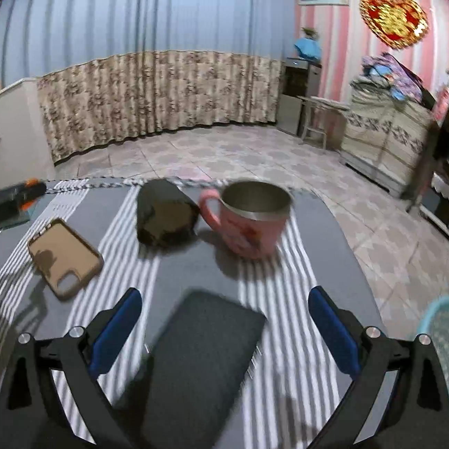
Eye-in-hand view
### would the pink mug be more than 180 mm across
no

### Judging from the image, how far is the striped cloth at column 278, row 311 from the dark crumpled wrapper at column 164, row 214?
approx 157 mm

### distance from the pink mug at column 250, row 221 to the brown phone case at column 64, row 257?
The distance is about 235 mm.

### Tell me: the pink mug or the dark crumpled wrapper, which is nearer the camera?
The pink mug, it seems.

